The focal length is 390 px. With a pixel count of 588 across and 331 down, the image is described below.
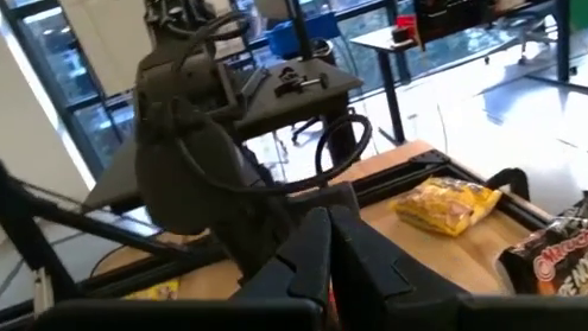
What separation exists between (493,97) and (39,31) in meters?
3.80

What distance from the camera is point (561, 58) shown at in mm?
2956

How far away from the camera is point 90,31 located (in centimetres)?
288.6

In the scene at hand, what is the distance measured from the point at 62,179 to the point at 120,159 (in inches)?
101.89

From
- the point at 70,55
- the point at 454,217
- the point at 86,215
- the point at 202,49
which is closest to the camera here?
the point at 202,49

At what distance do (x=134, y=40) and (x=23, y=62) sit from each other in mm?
970

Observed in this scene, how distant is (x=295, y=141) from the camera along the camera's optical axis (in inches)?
137.66

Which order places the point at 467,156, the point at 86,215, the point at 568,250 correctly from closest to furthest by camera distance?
1. the point at 568,250
2. the point at 86,215
3. the point at 467,156

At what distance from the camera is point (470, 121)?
2.93 metres

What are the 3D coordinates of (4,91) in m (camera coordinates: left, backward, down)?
(2.329, -3.032, -0.591)

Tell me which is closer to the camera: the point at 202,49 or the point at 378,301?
the point at 378,301

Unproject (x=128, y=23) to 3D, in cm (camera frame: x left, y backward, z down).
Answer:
(127.2, -291.0, -109.7)

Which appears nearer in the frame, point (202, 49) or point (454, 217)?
point (202, 49)

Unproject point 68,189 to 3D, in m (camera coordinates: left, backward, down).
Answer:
(1.991, -3.370, 0.209)

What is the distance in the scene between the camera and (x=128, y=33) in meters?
2.94

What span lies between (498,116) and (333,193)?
2.99 meters

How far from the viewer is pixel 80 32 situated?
2.88m

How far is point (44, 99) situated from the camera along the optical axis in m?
3.19

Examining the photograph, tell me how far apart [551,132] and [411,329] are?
291.7 cm

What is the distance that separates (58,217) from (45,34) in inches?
126.96

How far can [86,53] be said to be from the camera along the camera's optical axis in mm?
2939

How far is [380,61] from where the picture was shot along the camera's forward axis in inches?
104.08

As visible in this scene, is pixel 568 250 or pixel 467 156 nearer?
pixel 568 250
